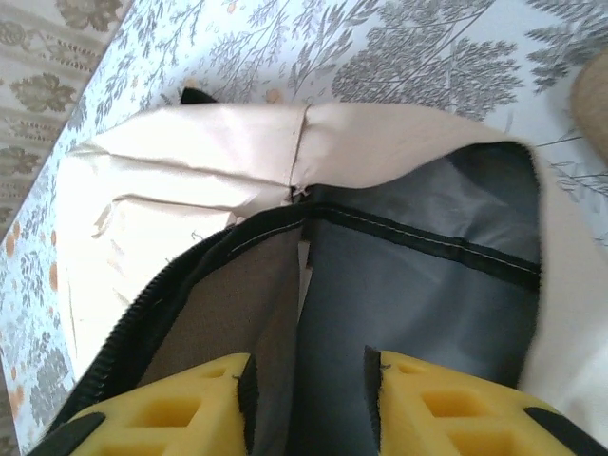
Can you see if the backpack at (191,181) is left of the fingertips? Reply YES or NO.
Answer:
YES
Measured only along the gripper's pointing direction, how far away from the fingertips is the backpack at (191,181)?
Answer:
About 16.5 centimeters, forward only.
